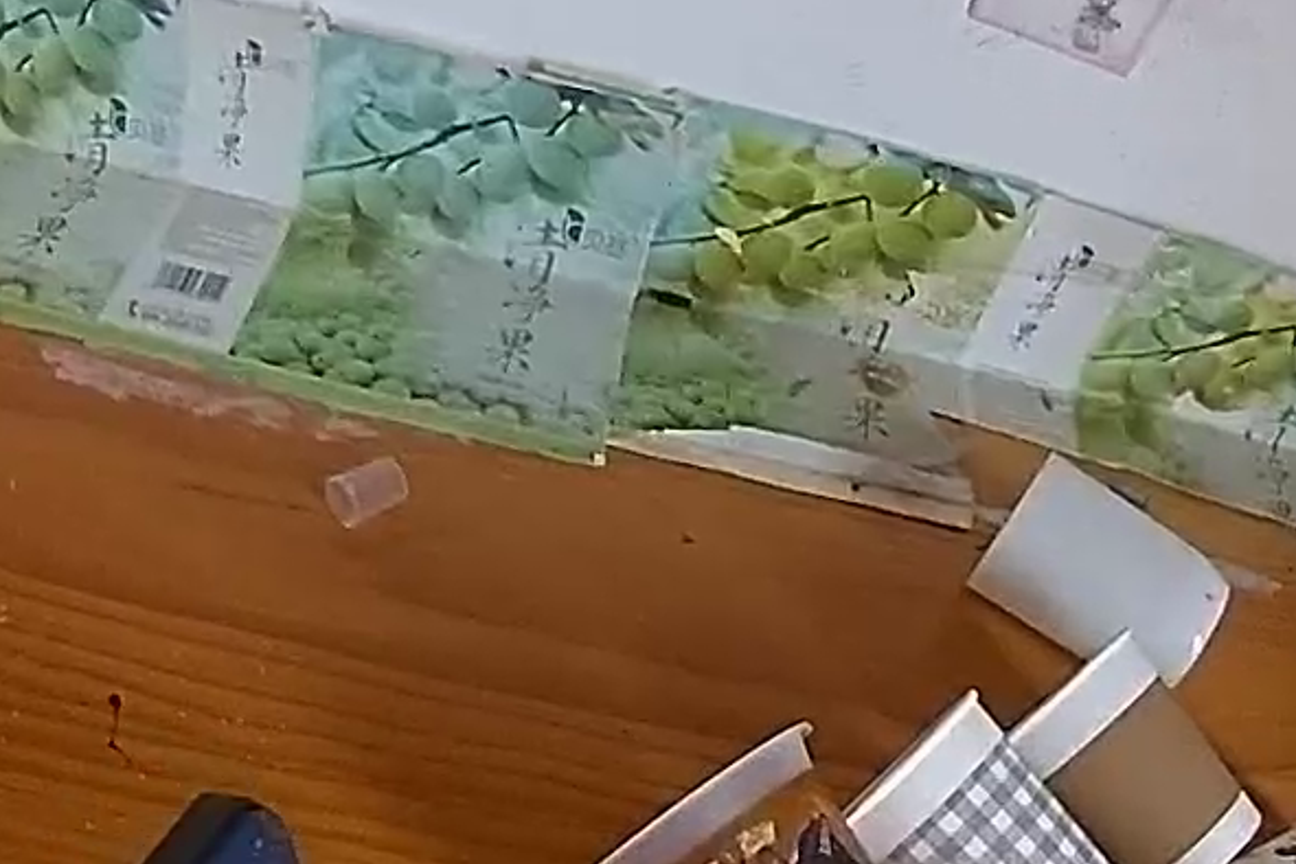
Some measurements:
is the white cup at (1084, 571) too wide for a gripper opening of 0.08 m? Nope.
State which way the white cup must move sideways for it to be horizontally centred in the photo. left
